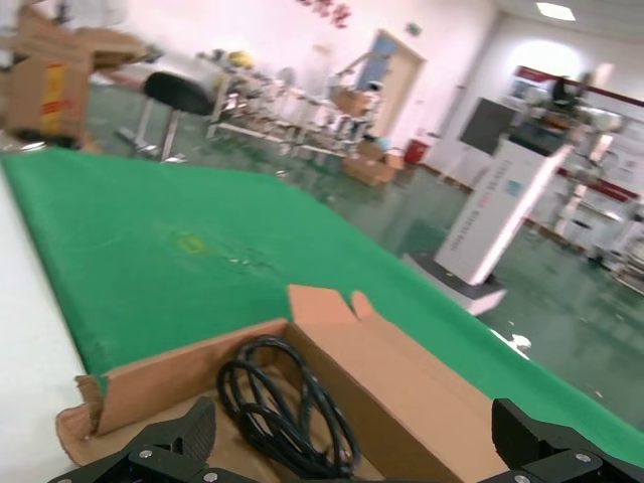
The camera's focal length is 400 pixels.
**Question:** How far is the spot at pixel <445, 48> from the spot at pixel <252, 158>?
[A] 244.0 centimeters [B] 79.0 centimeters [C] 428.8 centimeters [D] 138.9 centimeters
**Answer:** [C]

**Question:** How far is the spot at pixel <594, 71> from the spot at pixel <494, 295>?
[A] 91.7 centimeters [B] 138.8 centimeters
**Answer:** [B]

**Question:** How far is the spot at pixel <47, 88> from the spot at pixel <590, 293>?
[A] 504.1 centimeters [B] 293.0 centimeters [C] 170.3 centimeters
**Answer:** [A]

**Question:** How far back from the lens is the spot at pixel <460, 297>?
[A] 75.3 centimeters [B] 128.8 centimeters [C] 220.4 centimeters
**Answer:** [C]

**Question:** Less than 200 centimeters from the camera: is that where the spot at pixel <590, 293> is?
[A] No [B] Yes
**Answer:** [A]

